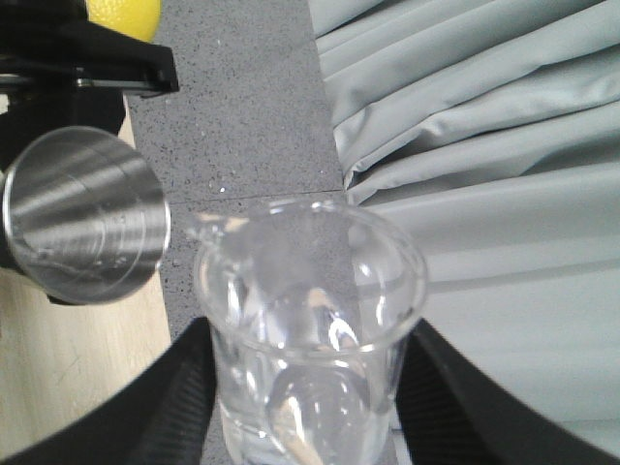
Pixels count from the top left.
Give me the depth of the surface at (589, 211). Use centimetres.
Around 48.4 centimetres.

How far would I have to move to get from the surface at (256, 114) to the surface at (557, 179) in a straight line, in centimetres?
That's roughly 31.3 centimetres.

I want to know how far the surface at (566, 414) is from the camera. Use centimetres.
Roughly 51.6 centimetres.

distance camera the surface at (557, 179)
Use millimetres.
485 millimetres or so.

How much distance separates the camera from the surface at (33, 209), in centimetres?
Around 12.1 centimetres.

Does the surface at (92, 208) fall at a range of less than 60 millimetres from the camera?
Nope.

